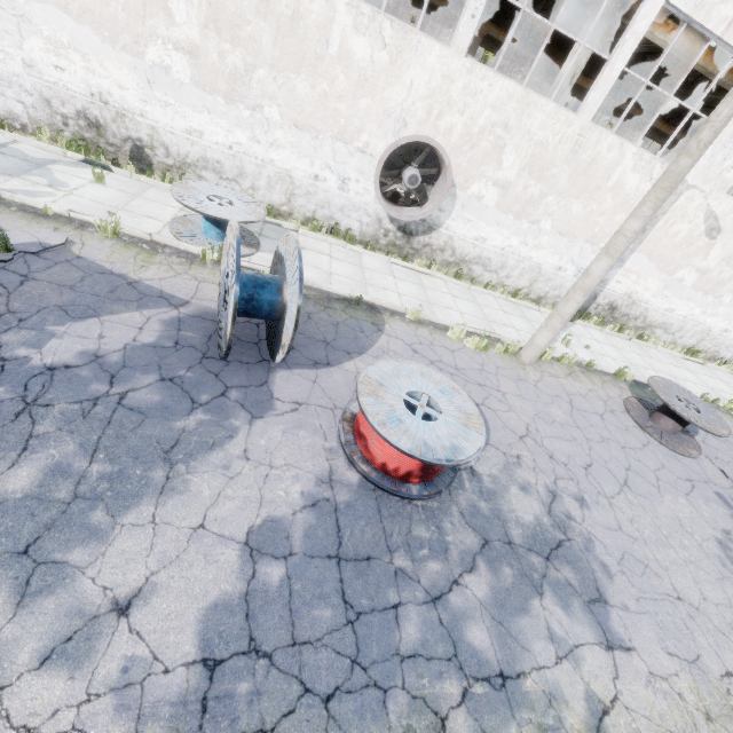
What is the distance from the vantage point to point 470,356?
9.02 meters

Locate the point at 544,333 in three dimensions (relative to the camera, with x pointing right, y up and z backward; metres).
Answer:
(4.55, 0.83, -9.36)

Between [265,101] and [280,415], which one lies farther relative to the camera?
[265,101]

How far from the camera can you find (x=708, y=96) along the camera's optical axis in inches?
830

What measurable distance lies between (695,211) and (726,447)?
304 inches

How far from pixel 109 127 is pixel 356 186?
665 centimetres

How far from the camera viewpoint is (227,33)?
8.62m

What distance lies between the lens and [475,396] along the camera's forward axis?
25.5ft

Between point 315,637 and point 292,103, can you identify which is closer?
point 315,637

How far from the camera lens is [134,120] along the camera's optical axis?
9562 millimetres

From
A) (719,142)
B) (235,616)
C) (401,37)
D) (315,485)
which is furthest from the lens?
(719,142)

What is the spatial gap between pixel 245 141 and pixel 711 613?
13867mm

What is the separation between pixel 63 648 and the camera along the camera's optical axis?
116 inches

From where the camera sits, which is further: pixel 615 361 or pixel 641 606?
pixel 615 361

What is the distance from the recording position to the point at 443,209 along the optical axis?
38.0 ft

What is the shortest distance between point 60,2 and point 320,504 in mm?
12093

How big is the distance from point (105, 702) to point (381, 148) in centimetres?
1182

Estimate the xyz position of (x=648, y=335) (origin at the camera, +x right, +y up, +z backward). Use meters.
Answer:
(11.98, 1.34, -15.55)

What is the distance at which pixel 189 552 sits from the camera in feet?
12.3

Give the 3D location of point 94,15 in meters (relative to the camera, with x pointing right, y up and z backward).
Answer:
(-6.14, 7.92, -8.27)

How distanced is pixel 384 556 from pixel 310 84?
1081 centimetres

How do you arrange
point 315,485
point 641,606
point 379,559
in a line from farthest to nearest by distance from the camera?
1. point 641,606
2. point 315,485
3. point 379,559

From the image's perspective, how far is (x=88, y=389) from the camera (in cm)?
473
